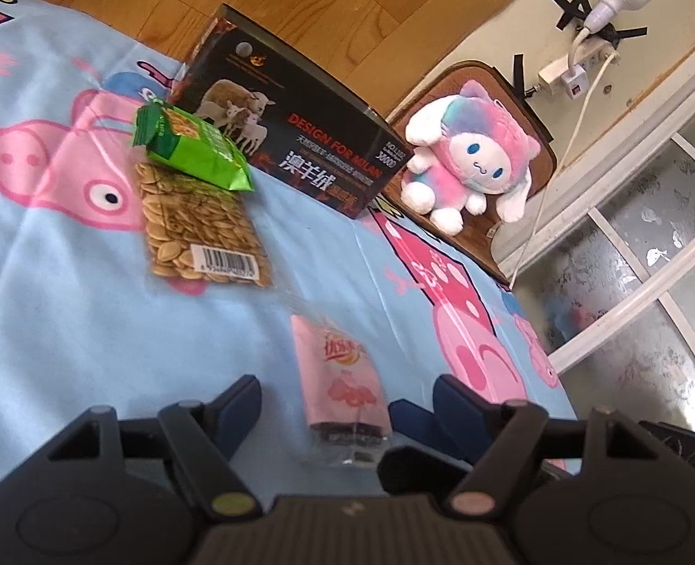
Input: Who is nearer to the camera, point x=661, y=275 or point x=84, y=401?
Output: point x=84, y=401
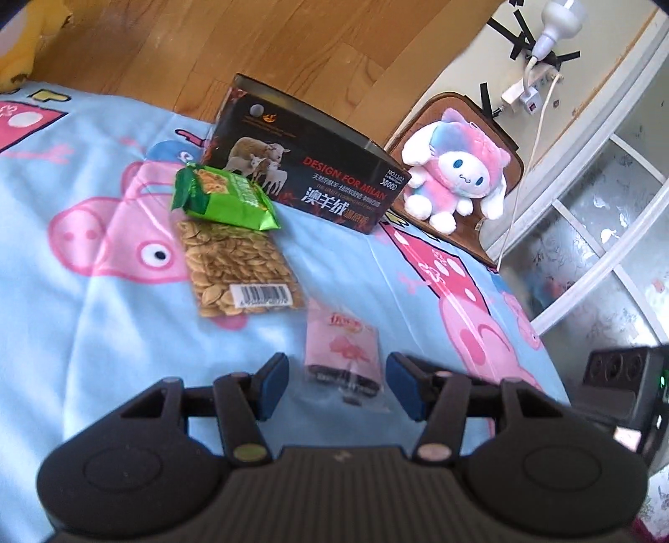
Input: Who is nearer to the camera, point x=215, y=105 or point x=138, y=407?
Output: point x=138, y=407
